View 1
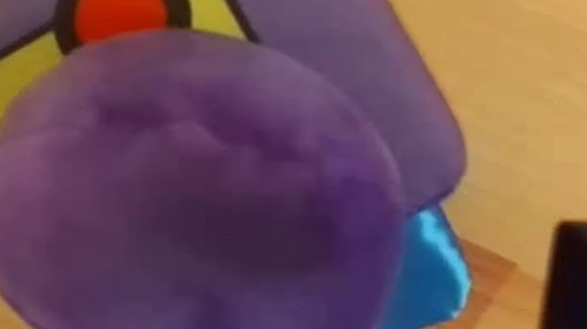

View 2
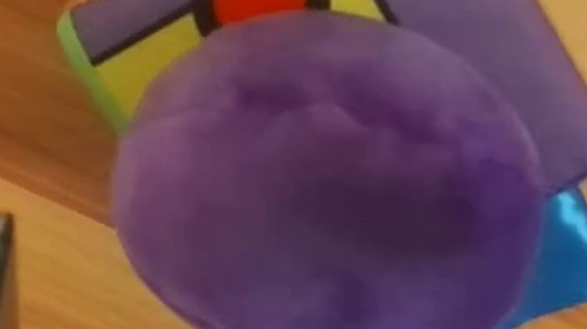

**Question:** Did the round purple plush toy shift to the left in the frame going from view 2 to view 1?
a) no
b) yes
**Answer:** b)

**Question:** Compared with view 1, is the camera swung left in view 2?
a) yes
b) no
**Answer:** a)

